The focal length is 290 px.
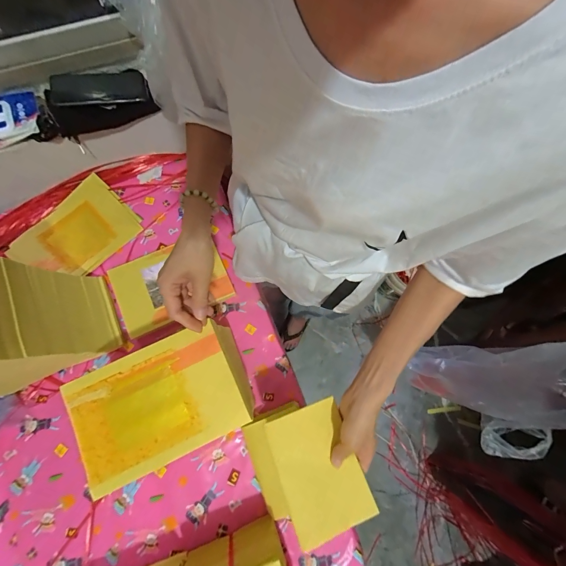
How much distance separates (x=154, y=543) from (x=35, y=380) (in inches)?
14.96

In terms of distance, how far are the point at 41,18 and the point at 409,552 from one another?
1.92 meters

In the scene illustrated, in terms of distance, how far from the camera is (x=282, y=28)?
7.23 inches

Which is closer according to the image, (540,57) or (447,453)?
(540,57)

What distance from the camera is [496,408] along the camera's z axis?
0.74 meters

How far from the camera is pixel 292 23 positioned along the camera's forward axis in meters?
0.18

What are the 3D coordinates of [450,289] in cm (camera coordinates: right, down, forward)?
(21.6, 0.9, 37.5)

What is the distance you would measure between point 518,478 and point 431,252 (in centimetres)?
125.1

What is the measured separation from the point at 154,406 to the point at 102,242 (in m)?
0.42

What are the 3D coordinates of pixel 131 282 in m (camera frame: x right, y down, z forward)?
(-0.311, -0.001, 0.596)

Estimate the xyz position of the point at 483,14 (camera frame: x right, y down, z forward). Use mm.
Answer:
(93, -124, 135)

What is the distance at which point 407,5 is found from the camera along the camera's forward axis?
138mm

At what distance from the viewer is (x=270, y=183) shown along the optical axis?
32.8cm

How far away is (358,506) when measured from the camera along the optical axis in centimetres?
39.3

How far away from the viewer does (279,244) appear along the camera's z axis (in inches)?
17.90

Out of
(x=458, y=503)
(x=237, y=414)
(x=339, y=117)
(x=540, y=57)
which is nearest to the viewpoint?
(x=540, y=57)

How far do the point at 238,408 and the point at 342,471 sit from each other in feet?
0.57

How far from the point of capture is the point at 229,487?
54.9 centimetres

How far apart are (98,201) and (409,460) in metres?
1.45

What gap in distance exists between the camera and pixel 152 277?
60.6 centimetres

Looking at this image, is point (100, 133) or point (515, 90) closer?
point (515, 90)

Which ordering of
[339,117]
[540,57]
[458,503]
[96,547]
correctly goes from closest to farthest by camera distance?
[540,57]
[339,117]
[96,547]
[458,503]

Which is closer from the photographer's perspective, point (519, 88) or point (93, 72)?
point (519, 88)
